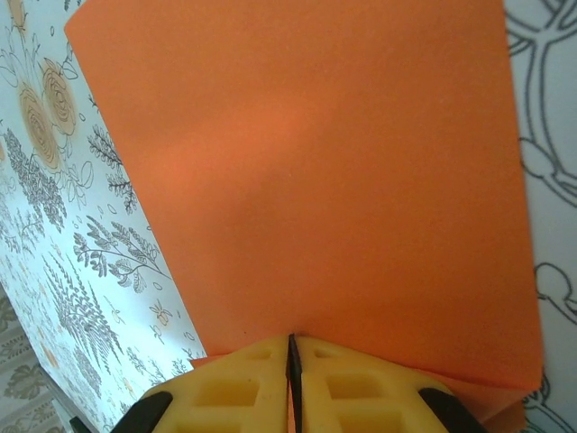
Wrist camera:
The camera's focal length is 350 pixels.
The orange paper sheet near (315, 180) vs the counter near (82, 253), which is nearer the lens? the orange paper sheet
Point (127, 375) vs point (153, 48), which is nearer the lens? point (153, 48)
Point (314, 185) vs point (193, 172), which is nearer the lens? point (314, 185)
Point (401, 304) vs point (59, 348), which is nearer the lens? point (401, 304)
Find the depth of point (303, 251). 7.9 cm
